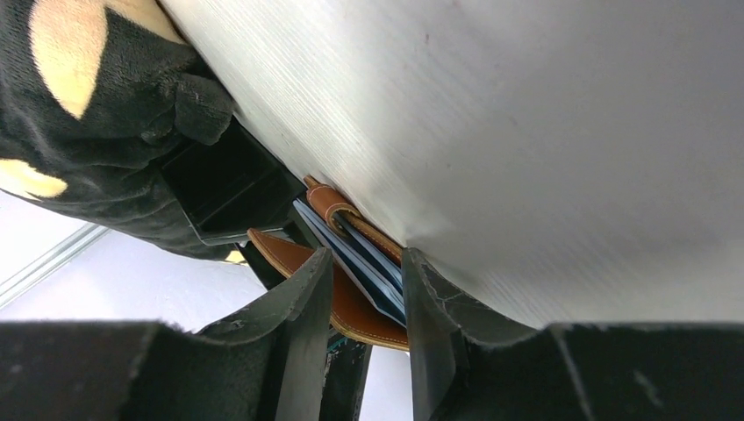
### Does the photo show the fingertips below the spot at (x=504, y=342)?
No.

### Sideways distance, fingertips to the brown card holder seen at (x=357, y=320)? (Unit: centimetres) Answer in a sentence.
Centering the tool tip on the brown card holder seen at (x=357, y=320) calls for a sideways translation of 0.4 centimeters to the left.

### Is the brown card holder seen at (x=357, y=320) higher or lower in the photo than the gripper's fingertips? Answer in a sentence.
In the photo, the brown card holder seen at (x=357, y=320) appears lower than the gripper's fingertips.

